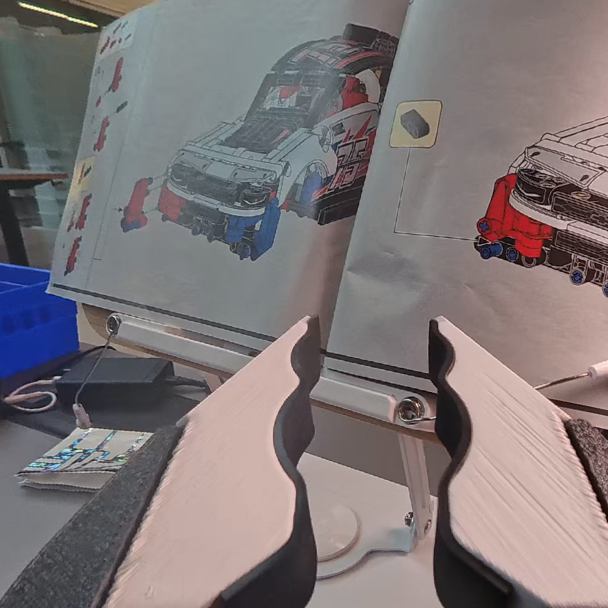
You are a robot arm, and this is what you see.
<question>Estimate how far from the lens the spot at (221, 191) is. (Unit: cm) Tell me briefly.</question>
<answer>28.2 centimeters, roughly.</answer>
<question>I'd like to know how much farther the spot at (23, 275) is than the spot at (464, 133) from where the camera is. (Unit: cm) Tell me briefly.</question>
<answer>Looks like 54.3 centimeters.</answer>
<question>Distance from the spot at (464, 133) to the spot at (412, 214) (cm)? Tell me briefly.</question>
<answer>Looks like 3.7 centimeters.</answer>
<question>Can you tell if the spot at (50, 250) is more than 300 centimeters away from the camera?</question>
<answer>Yes.</answer>
<question>am i right that the spot at (60, 383) is further from camera than the spot at (522, 219)</question>
<answer>Yes.</answer>
